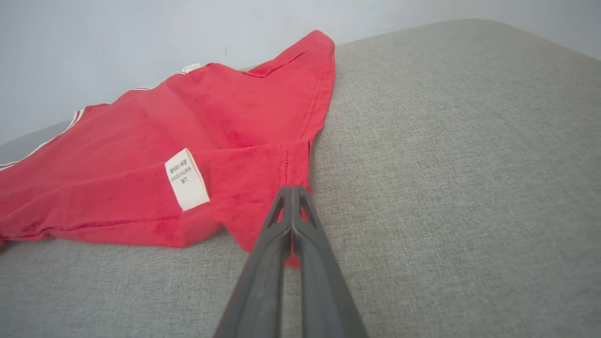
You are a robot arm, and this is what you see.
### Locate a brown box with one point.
Brown box not found

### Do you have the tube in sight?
No

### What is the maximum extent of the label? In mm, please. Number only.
34

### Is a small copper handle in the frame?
No

